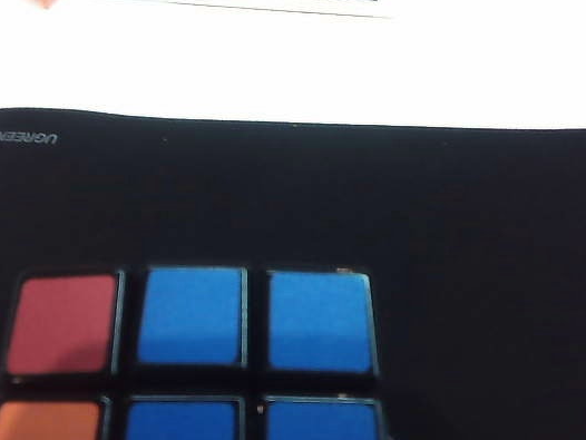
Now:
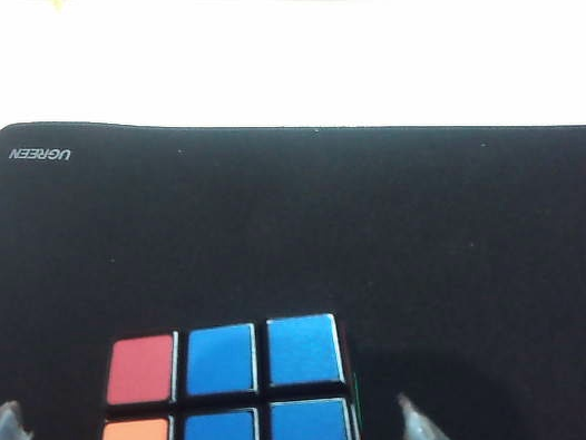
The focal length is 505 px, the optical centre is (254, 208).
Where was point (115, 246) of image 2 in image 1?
[102, 225]
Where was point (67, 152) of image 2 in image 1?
[53, 136]
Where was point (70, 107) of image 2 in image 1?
[57, 96]
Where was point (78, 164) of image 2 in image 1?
[64, 147]
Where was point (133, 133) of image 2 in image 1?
[121, 121]
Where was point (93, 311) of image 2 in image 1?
hidden
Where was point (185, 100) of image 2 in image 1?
[173, 94]
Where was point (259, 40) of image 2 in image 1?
[245, 43]
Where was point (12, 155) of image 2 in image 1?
out of view
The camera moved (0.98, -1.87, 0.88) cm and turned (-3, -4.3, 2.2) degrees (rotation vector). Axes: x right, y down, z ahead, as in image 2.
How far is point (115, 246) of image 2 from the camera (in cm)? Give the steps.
Same point in image 1: (102, 225)
Lens distortion: small
With the camera's turn undone = (102, 225) rotated by (3, 4.3, -2.2) degrees = (143, 203)
Shift in y = 203 - 246 = -43 px
Pixels from centre = 203 - 208 = -5 px
Depth = (focal length * move down - pixels from centre * move ahead) / shift = (505 * (-1.87) - (-5) * 0.88) / (-43) = (-944.35 - (-4.4)) / (-43) = -939.95 / (-43) = 21.9 cm
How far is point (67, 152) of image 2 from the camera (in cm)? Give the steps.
Same point in image 1: (53, 136)
Lens distortion: small
With the camera's turn undone = (53, 136) rotated by (3, 4.3, -2.2) degrees = (91, 118)
Shift in y = 118 - 152 = -34 px
Pixels from centre = 118 - 208 = -90 px
Depth = (focal length * move down - pixels from centre * move ahead) / shift = (505 * (-1.87) - (-90) * 0.88) / (-34) = (-944.35 - (-79.2)) / (-34) = -865.15 / (-34) = 25.4 cm
